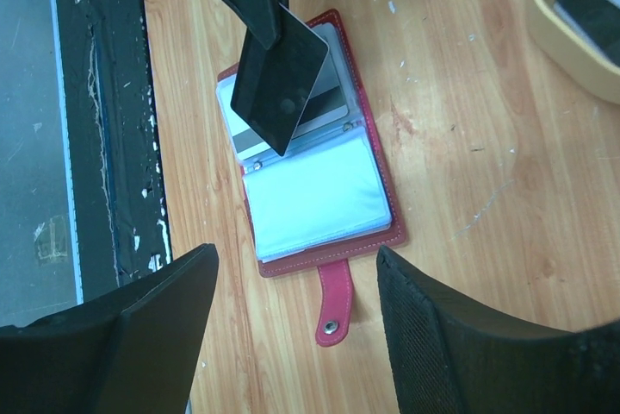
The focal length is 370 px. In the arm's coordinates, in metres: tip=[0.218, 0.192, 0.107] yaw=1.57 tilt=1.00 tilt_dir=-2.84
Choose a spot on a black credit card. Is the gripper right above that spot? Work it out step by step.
Black credit card: pixel (279, 71)
Where the gripper would land: (356, 245)
Offset right in the picture ≈ -0.031 m
Offset up in the picture ≈ 0.098 m
Picture right, in the arm's axes = (cos(yaw), sin(yaw)) = (cos(1.57), sin(1.57)) = (0.001, 1.000)
Picture up, in the arm's axes = (-sin(yaw), cos(yaw)) = (-1.000, 0.001)
Move = offset right × picture right + offset up × picture up = -0.031 × (0.001, 1.000) + 0.098 × (-1.000, 0.001) = (-0.098, -0.031) m
Goal = tip + move = (0.218, 0.192) + (-0.098, -0.031) = (0.120, 0.161) m
Distance to move = √((-0.098)² + (-0.031)²) = 0.103 m
Lined up (within 0.02 m)? 0.103 ≥ 0.02, so no
